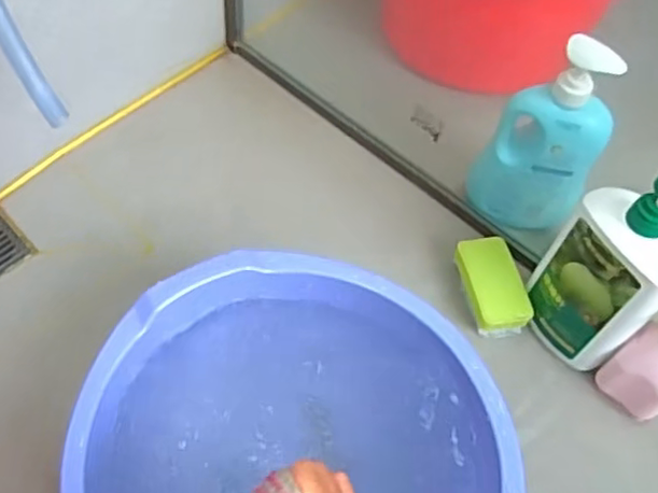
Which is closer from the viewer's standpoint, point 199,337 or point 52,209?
point 199,337

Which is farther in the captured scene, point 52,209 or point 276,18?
point 276,18

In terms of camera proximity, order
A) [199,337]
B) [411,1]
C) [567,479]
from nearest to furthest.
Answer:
[199,337] < [567,479] < [411,1]

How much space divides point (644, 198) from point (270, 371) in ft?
1.15

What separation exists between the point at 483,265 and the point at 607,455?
22.2 cm

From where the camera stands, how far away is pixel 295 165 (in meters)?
0.89

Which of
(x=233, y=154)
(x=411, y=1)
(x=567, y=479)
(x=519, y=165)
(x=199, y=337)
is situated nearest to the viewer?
(x=199, y=337)

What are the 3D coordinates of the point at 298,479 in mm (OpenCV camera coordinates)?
(-19, 137, 414)

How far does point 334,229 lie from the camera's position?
869 millimetres

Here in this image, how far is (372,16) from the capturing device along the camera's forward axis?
101.1cm

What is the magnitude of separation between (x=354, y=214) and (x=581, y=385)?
0.32 m

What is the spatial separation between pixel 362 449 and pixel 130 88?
0.56 meters

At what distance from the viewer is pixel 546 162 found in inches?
29.95

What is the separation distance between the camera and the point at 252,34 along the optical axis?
3.241 ft

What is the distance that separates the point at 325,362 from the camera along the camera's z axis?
610 millimetres

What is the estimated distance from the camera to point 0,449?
27.02 inches

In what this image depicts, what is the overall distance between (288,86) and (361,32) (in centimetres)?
16.1

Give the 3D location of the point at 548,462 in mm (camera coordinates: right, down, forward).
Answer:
(212, 210, 709)

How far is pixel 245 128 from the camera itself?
0.90 m

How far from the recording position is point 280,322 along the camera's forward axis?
2.074 feet

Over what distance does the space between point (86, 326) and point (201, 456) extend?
10.68 inches

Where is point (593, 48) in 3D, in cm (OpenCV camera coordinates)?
(24.5, -18.5, 65.9)

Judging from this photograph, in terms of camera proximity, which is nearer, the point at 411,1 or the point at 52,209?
the point at 52,209
